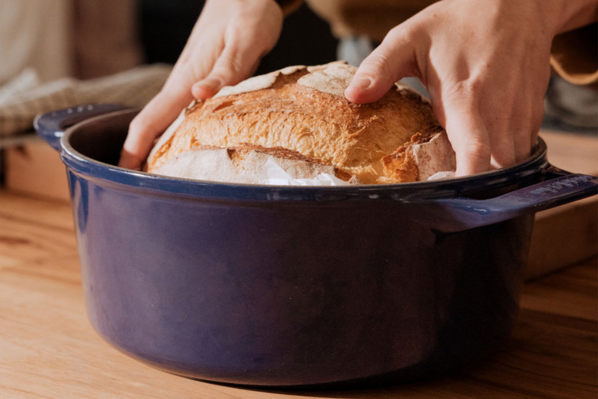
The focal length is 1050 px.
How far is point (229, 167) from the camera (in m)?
0.605
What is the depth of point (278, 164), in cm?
59.6
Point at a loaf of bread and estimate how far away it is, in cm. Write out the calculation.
Position in the image: (305, 131)
Edges: (156, 143), (443, 131)
Size in pixels = sqrt((443 - 156)^2 + (143 - 131)^2) = 287 px
Actual size: about 17.5 cm
Distance from the camera = focal length * actual size / size in pixels = 1050 * 17.5 / 287 = 64.0 cm
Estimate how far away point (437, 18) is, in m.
0.637
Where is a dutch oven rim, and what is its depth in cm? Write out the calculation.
Position in the image: (283, 191)
Edges: (64, 162), (545, 170)
Size in pixels = sqrt((545 - 64)^2 + (170 - 162)^2) = 481 px
Actual size: about 24.8 cm
Distance from the camera = focal length * actual size / size in pixels = 1050 * 24.8 / 481 = 54.1 cm
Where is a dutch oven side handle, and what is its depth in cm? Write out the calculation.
Position in the image: (67, 119)
Edges: (37, 132), (120, 105)
Size in pixels = sqrt((120 - 37)^2 + (132 - 105)^2) = 87 px
Actual size: about 6.2 cm
Distance from the camera = focal length * actual size / size in pixels = 1050 * 6.2 / 87 = 74.8 cm
